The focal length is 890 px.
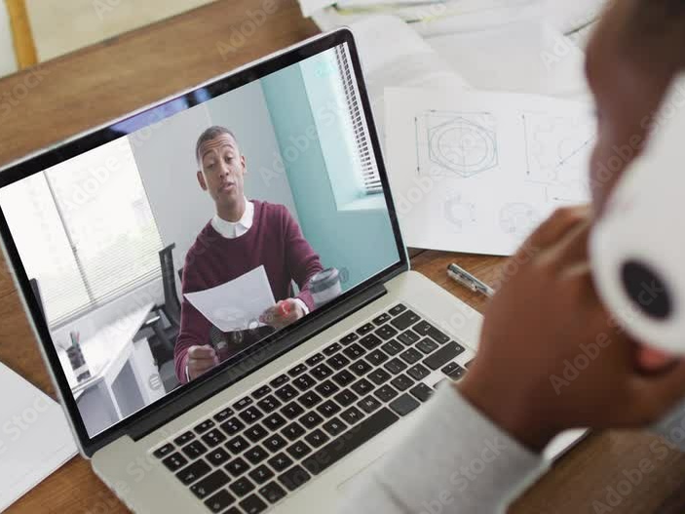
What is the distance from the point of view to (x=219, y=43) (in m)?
1.10

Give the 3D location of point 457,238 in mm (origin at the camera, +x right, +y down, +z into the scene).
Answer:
(111, -18, 853)

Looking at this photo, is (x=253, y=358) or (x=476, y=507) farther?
(x=253, y=358)

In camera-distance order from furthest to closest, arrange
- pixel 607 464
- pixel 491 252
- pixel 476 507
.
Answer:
pixel 491 252
pixel 607 464
pixel 476 507

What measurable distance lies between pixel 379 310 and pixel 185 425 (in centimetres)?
19

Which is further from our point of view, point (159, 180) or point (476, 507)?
point (159, 180)

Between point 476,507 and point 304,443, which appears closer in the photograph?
point 476,507

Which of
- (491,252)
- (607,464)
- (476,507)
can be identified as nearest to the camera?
(476,507)

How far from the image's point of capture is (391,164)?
90 cm

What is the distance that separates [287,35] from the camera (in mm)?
1103

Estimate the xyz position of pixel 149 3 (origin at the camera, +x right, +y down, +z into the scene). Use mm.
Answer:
(-462, -607, 2151)

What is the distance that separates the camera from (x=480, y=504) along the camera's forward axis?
1.48 ft

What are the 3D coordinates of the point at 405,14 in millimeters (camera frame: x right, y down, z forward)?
(79, -302, 1108)

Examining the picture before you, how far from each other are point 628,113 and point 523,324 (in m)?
0.12

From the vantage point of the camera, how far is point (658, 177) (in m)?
0.28

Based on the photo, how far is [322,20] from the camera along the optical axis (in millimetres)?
1104

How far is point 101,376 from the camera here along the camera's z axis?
0.67 meters

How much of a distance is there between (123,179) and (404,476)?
1.10 ft

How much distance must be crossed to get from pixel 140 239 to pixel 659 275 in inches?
18.7

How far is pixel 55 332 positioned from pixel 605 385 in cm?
42

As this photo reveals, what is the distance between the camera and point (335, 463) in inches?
26.0

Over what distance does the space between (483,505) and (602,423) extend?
0.29 feet

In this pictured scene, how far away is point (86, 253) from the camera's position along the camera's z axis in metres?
0.67
